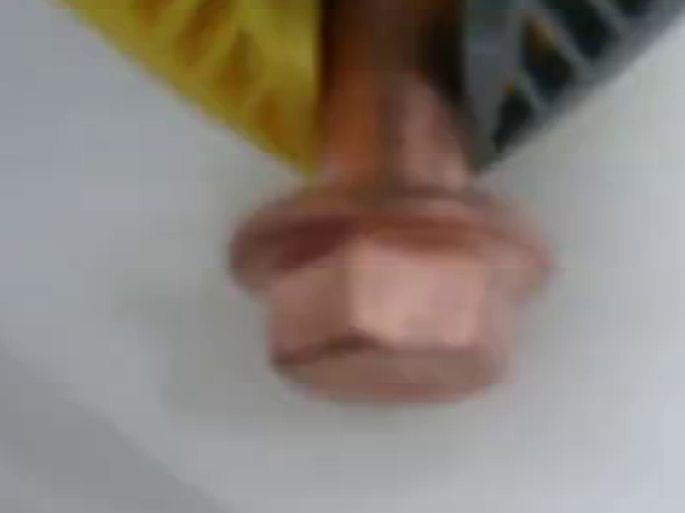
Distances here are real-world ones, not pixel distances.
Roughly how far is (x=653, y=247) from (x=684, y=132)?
17 millimetres

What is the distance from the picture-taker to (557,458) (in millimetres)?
121

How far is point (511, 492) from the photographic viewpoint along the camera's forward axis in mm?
122

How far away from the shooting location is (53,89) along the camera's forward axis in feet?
0.373

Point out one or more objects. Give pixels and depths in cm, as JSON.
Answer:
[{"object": "copper bolt", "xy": [388, 279], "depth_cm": 8.5}]

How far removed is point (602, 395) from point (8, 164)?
3.55 inches

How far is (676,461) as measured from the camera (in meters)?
0.123

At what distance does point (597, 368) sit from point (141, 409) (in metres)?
0.067

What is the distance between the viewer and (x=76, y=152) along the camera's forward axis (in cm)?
11.4

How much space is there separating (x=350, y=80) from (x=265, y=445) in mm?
54

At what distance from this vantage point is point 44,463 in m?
0.117

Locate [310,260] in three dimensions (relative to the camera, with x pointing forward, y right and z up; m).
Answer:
(0.090, -0.003, 0.000)

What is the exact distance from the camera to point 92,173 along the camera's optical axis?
115mm

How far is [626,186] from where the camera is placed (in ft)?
0.391

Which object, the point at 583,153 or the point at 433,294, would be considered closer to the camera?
the point at 433,294

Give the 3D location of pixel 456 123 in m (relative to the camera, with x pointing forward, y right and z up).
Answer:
(0.098, 0.014, 0.016)

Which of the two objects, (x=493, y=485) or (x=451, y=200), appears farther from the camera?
(x=493, y=485)
